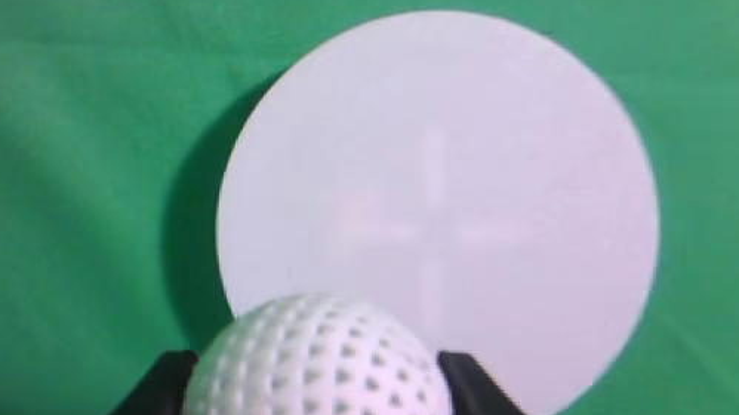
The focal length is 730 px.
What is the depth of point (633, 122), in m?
0.20
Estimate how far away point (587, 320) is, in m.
0.20
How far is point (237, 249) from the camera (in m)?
0.21
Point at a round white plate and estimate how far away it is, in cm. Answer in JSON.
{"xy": [437, 169], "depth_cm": 20.5}
